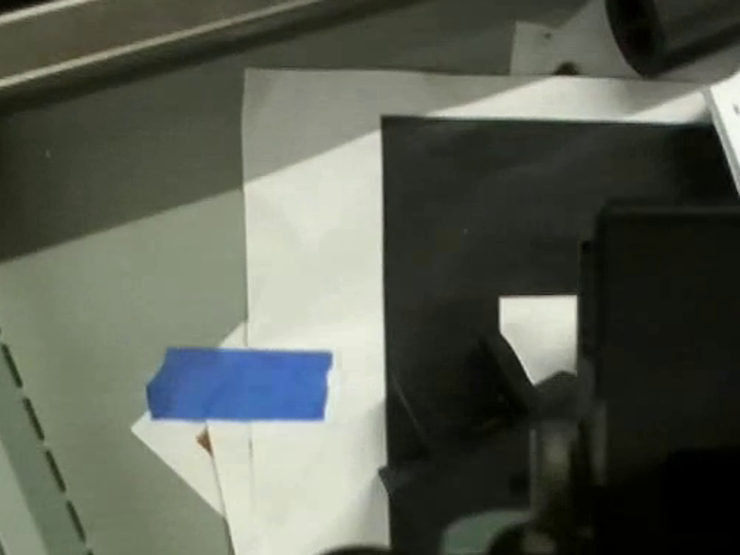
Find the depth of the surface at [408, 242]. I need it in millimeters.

375 mm

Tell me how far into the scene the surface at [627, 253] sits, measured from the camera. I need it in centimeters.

13.6 cm

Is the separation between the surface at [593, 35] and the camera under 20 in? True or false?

true

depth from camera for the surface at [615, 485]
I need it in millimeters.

135 mm

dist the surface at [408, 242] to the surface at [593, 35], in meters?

0.101 m

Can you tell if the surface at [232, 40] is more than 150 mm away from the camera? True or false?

true

